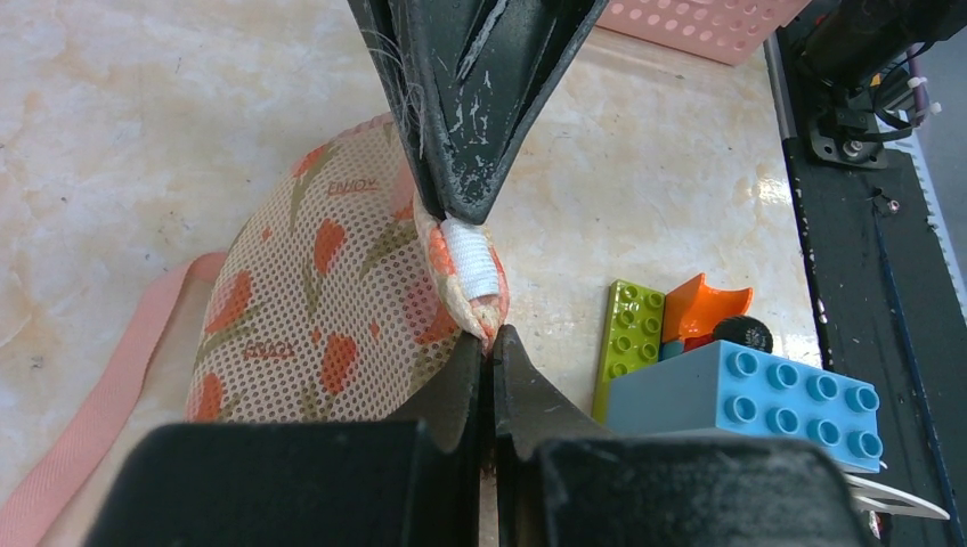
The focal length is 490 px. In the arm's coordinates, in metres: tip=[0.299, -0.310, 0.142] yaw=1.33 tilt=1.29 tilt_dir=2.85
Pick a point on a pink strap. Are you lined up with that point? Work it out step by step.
Pink strap: at (38, 500)
Spot straight below the gripper: (491, 337)
Error right in the picture ~ -0.179 m
Error up in the picture ~ -0.047 m
Picture right, in the arm's axes = (cos(yaw), sin(yaw)) = (cos(1.33), sin(1.33)) = (0.238, 0.971)
Picture up, in the arm's axes = (-sin(yaw), cos(yaw)) = (-0.971, 0.238)
Move = error right * picture right + error up * picture up = -0.179 * (0.238, 0.971) + (-0.047) * (-0.971, 0.238) = (0.003, -0.185) m
Goal = tip + move = (0.299, -0.310) + (0.003, -0.185) = (0.302, -0.495) m
Distance to move = sqrt(0.003**2 + (-0.185)**2) = 0.185 m
Lined up (within 0.02 m)? 0.185 >= 0.02, so no
